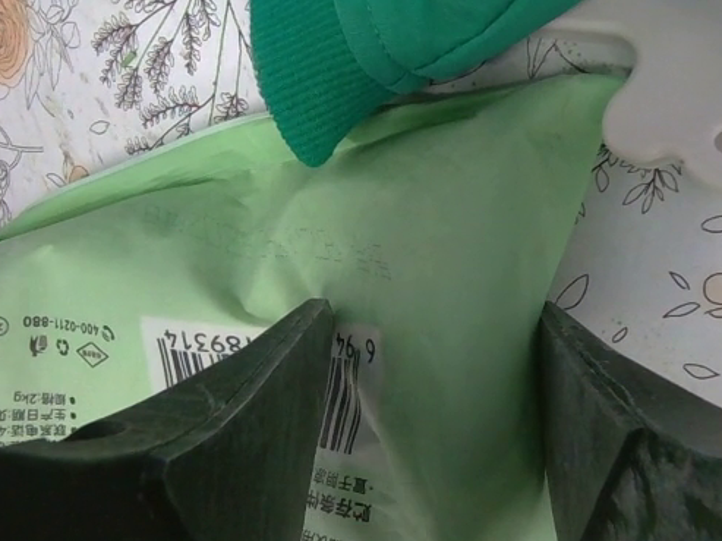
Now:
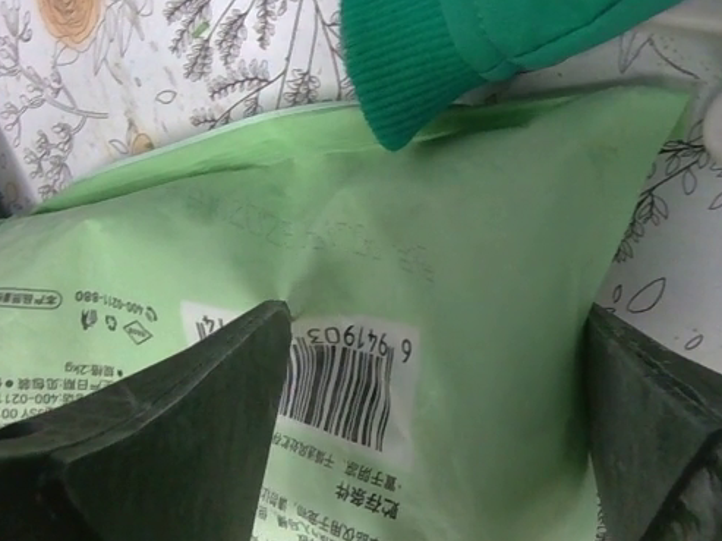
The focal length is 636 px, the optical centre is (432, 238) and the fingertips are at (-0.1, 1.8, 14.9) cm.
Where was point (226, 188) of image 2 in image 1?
[182, 202]
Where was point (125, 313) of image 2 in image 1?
[78, 334]
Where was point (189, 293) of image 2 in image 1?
[149, 309]
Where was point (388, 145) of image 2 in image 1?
[308, 162]
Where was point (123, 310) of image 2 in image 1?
[77, 332]
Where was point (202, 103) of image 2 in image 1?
[135, 131]
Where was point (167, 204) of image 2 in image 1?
[123, 221]
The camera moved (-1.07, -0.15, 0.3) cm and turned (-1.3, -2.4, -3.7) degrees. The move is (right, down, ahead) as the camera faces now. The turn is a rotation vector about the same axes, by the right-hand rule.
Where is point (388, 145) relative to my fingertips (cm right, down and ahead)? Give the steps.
Match in image 1: (308, 162)
Lens distortion: small
Corrected for the turn = (308, 162) rotated by (1.3, 2.4, 3.7) degrees = (341, 141)
Disparity in x = 341 - 388 = -47 px
Pixels from centre = 341 - 432 = -91 px
Depth = (focal length × move right - pixels from centre × move ahead) / disparity = (636 × (-1.07) - (-91) × 0.3) / (-47) = (-680.52 - (-27.3)) / (-47) = -653.22 / (-47) = 13.9 cm
Right of the camera = (x - centre x) × depth / focal length = (388 - 432) × 13.9 / 636 = -1.0 cm
Down from the camera = (y - centre y) × depth / focal length = (145 - 238) × 13.9 / 636 = -2.0 cm
Offset = (right, down, depth) - fingertips = (-1.0, -2.0, 13.9) - (-0.1, 1.8, 14.9) = (-0.9, -3.8, -1.0) cm
Between the fingers? no
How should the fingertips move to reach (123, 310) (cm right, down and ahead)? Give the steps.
Match in image 1: (77, 332)
Lens distortion: too large to triangulate
Depth ≈ 17.6 cm
Right of the camera = (x - centre x) × depth / focal length = (123 - 432) × 17.6 / 636 = -8.6 cm
Down from the camera = (y - centre y) × depth / focal length = (310 - 238) × 17.6 / 636 = 2.0 cm
Offset = (right, down, depth) - fingertips = (-8.6, 2.0, 17.6) - (-0.1, 1.8, 14.9) = (-8.5, 0.2, 2.7) cm
Between the fingers? no
